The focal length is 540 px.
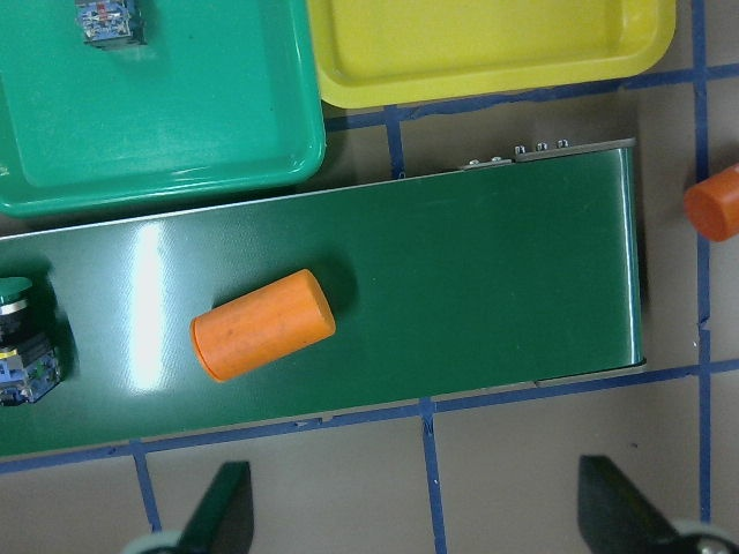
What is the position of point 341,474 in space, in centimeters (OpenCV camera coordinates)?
(-2.6, 16.9, 45.9)

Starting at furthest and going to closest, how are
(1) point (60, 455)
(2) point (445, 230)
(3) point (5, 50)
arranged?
(1) point (60, 455)
(3) point (5, 50)
(2) point (445, 230)

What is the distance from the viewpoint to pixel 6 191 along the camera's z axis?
389mm

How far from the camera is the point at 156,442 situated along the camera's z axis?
0.447 meters

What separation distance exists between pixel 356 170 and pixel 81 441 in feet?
0.904

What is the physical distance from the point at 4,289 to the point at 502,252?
0.317m

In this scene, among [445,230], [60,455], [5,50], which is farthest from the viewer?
[60,455]

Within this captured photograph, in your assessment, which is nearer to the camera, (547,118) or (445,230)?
(445,230)

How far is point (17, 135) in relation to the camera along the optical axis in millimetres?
393

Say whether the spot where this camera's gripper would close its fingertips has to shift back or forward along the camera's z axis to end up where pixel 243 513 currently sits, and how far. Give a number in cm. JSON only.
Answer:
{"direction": "back", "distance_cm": 2.4}

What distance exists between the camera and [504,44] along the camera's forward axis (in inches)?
15.53

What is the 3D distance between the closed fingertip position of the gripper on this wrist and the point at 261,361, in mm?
202

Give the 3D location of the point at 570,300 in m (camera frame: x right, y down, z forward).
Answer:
(0.134, 0.016, 0.362)

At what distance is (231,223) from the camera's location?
0.348 meters

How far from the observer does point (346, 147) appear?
1.336 feet

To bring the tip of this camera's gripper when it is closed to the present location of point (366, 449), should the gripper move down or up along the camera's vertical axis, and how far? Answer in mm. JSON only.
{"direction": "down", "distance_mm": 88}

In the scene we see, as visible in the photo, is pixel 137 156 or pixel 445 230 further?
pixel 137 156

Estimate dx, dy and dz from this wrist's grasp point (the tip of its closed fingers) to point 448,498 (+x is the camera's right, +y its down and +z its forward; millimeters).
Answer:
(55, 134, 306)

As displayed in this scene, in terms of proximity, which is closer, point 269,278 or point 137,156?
point 269,278

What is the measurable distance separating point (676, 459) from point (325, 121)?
0.413 meters

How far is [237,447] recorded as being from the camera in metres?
0.450

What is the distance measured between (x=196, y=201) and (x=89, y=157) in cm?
8.6

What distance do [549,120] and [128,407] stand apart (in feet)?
1.211

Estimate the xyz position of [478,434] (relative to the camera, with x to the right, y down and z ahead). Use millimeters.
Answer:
(90, 134, 456)

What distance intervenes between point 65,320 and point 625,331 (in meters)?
0.378

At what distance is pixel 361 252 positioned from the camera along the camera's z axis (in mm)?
353

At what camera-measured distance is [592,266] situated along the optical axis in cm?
35.8
